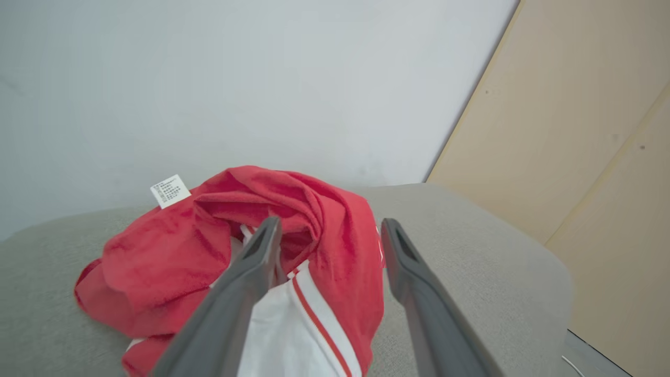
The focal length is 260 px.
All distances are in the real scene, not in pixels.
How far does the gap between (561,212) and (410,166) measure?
0.548 meters

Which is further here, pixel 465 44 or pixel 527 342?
pixel 465 44

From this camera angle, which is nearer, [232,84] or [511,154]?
[232,84]

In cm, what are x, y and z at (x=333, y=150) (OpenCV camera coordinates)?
(-0.3, -18.0, 79.3)

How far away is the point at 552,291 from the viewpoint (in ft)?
1.361

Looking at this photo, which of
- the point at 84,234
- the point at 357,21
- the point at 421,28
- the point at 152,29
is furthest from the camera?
the point at 421,28

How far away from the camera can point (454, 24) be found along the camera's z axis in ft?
2.553

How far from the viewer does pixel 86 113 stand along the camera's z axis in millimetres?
421

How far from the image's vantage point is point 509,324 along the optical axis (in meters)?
0.322

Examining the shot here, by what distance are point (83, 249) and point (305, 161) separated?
0.557 meters

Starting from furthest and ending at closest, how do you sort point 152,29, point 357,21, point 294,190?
point 357,21 → point 152,29 → point 294,190

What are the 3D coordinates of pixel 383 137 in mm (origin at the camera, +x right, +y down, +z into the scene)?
(174, -245, 893)

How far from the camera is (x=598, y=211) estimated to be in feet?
2.254

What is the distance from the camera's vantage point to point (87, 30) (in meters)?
0.367

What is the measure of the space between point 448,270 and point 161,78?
1.965 feet

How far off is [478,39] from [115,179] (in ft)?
3.812

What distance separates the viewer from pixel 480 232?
0.546 meters

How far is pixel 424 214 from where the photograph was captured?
546mm

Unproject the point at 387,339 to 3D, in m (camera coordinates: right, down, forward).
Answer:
(0.055, 0.134, 0.258)

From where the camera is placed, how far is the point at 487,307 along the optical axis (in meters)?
0.341

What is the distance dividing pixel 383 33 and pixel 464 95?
54.8 cm

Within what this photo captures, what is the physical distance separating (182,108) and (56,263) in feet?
1.203

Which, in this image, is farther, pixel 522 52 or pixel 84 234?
pixel 522 52
